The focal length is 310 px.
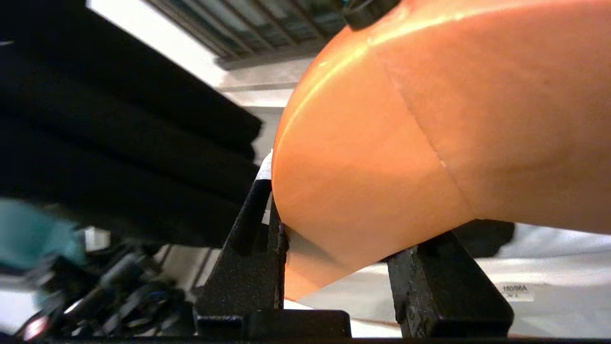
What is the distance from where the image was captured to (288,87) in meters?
1.050
